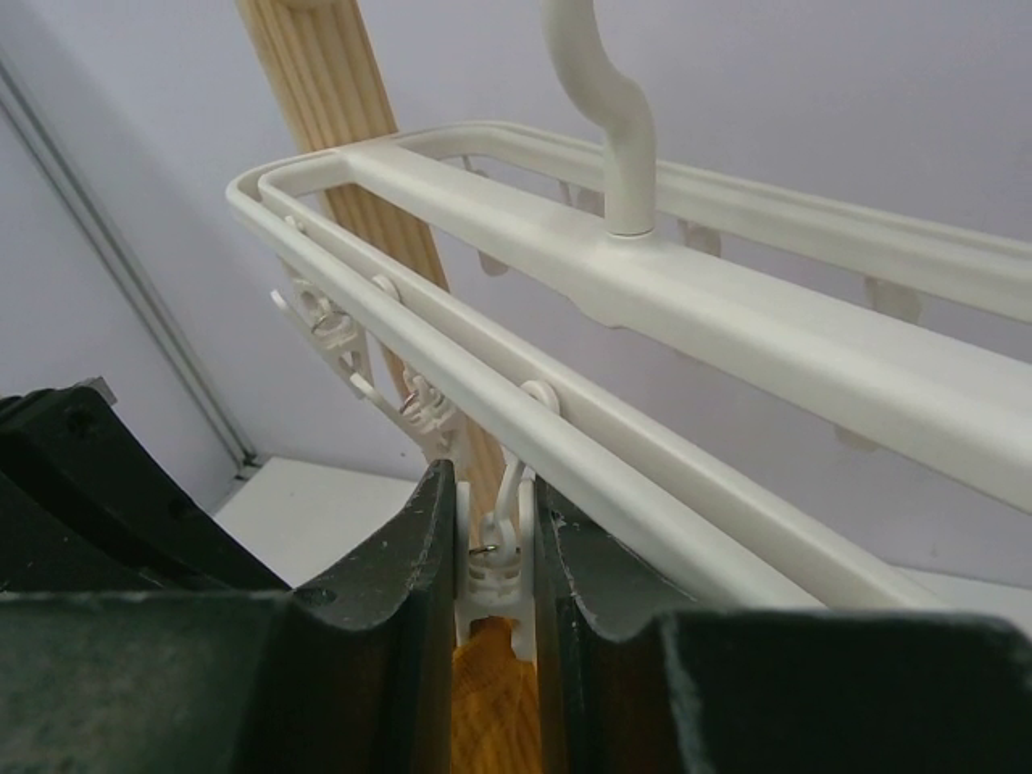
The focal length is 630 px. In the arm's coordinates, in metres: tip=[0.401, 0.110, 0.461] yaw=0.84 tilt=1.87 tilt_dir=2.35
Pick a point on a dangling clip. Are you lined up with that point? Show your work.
Dangling clip: pixel (494, 589)
Going straight down, the gripper lands at: (500, 477)
Error right in the image ≈ -0.003 m
Error up in the image ≈ -0.024 m
Image right, in the arm's axes = (cos(yaw), sin(yaw)) = (cos(0.84), sin(0.84)) = (0.667, 0.745)
Image up, in the arm's axes = (-sin(yaw), cos(yaw)) = (-0.745, 0.667)
Move = error right * image right + error up * image up = -0.003 * (0.667, 0.745) + (-0.024) * (-0.745, 0.667) = (0.016, -0.018) m
New position = tip + move = (0.401, 0.110) + (0.016, -0.018) = (0.417, 0.092) m
Distance to move = sqrt(0.016^2 + (-0.018)^2) = 0.024 m
Lined up (within 0.02 m)? 0.024 >= 0.02, so no
